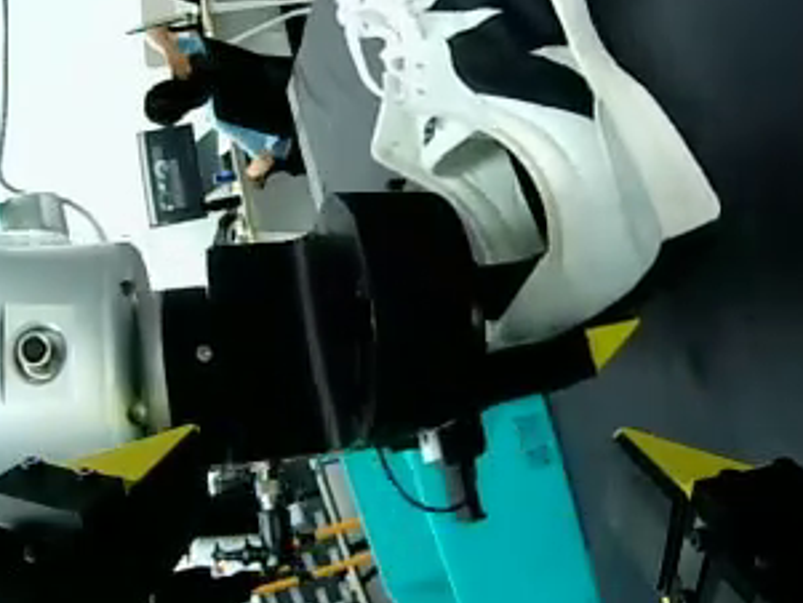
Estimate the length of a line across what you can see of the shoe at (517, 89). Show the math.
Actual size ≈ 12.6 cm
Edges: (387, 167), (598, 42)
Size in pixels = √((598 - 387)² + (167 - 42)²) = 245 px
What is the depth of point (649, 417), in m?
0.367
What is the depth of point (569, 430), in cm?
46.5
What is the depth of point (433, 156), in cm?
26.7
